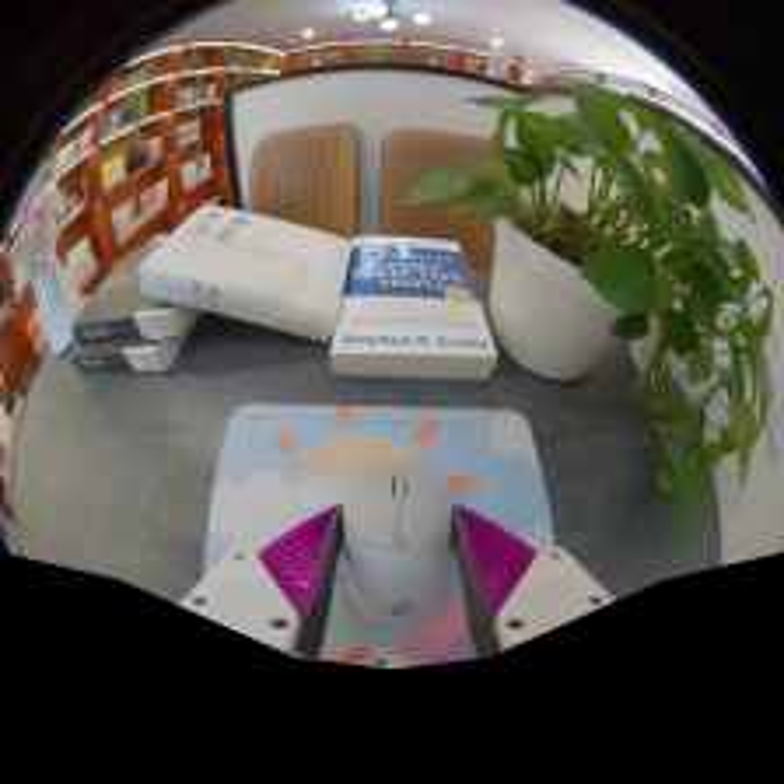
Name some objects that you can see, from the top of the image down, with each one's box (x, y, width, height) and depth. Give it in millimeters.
1. brown leather chair: [248, 126, 112, 112]; 853 mm
2. brown leather chair: [382, 130, 115, 143]; 626 mm
3. thick white book: [140, 206, 210, 137]; 244 mm
4. thick white book: [329, 238, 168, 140]; 281 mm
5. blue mouse pad: [206, 406, 347, 259]; 212 mm

